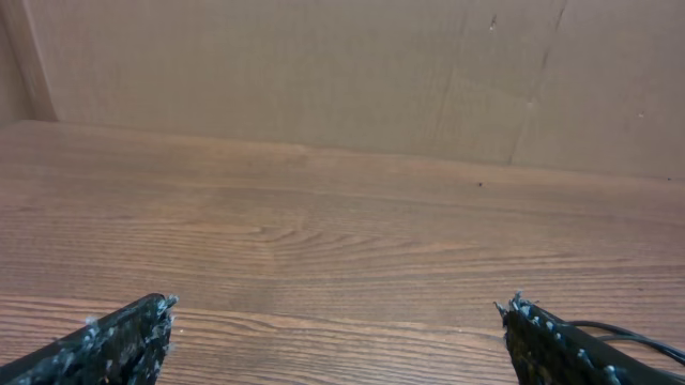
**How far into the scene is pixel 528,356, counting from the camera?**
9 cm.

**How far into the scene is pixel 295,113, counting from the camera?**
60 cm.

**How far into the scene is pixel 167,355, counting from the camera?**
26 cm.

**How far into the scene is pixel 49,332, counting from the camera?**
27 cm.

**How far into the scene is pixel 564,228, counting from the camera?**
46 cm.

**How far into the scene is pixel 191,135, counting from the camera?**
62 cm.

